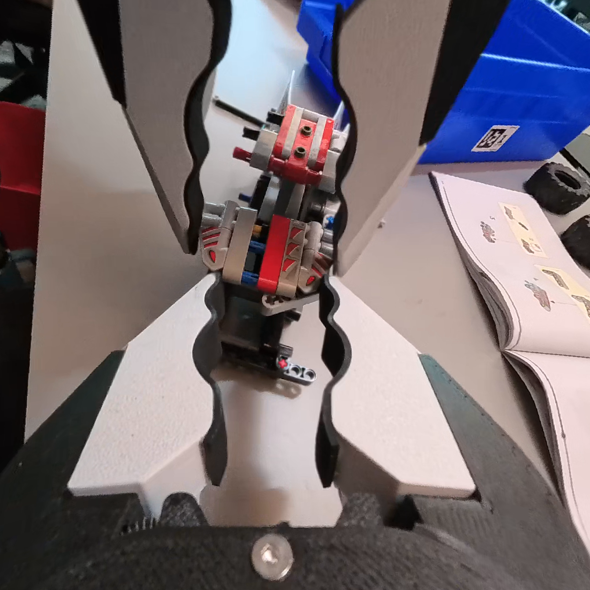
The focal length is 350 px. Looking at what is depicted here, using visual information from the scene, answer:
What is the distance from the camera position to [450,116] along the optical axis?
0.324m

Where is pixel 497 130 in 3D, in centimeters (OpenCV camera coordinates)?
(19.6, -15.9, 37.2)

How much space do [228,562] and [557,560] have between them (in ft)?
0.160

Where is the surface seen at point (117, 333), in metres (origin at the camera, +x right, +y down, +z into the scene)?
(-0.095, 0.021, 0.181)

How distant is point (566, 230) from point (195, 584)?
1.428ft

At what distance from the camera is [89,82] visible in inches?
11.49

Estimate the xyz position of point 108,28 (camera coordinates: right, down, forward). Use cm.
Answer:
(-5.0, -7.0, 9.3)

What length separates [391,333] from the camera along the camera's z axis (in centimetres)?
10.1

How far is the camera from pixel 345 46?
0.093m

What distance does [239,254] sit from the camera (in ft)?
0.481

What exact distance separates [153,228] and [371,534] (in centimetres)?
22.0

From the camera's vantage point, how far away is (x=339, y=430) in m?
0.071

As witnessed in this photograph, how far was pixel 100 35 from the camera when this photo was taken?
0.310 ft

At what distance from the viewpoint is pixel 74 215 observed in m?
0.214

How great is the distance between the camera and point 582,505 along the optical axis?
0.675 feet
